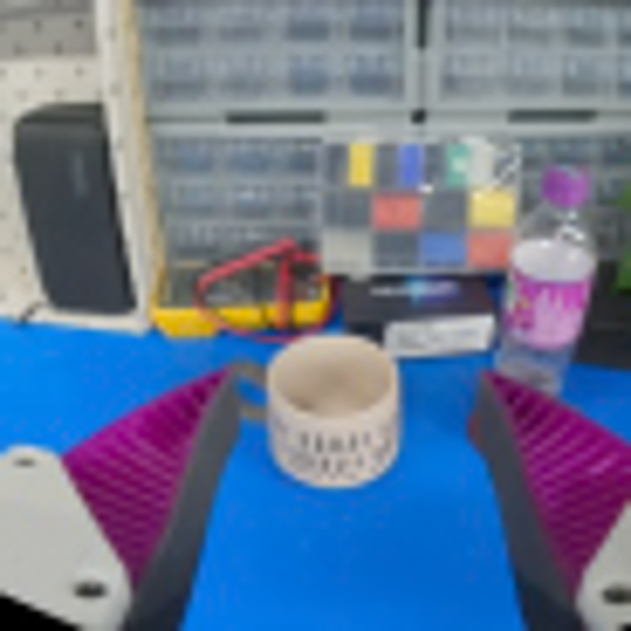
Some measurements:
What is the distance between the camera and the spot at (456,394)?
[A] 31 cm
[B] 90 cm
[C] 53 cm
[D] 153 cm
-> [C]
Who is nearer to the camera, the spot at (469,586) or the spot at (140,593)?
[A] the spot at (469,586)
[B] the spot at (140,593)
-> [B]
What's the distance from my viewpoint to the spot at (339,538)?
[A] 20 cm
[B] 9 cm
[C] 42 cm
-> [C]
